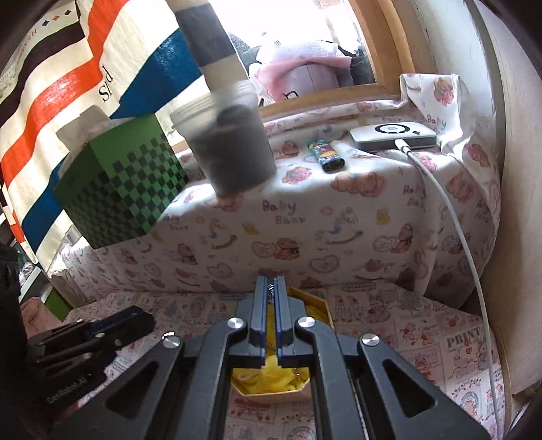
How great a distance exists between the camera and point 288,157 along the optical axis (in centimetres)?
24.3

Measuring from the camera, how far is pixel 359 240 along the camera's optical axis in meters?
0.194

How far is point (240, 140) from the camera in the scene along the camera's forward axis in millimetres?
180

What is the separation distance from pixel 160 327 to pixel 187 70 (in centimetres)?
35.6

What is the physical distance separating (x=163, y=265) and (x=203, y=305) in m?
0.086

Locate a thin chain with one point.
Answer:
(270,291)

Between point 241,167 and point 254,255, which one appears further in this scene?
point 254,255

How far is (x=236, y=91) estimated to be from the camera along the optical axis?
0.495 feet

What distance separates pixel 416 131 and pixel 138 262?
0.426m

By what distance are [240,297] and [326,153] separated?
21.6 cm

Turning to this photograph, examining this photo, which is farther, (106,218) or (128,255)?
(128,255)

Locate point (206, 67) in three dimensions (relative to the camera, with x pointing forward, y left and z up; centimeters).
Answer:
(13.8, 5.7, 14.4)

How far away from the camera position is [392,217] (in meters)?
0.175

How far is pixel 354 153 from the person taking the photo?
0.180 metres

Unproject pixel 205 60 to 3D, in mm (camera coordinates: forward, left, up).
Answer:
(132, 56, 148)

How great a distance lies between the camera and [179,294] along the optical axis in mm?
318

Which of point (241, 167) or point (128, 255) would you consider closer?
point (241, 167)

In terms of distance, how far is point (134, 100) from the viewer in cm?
20.7
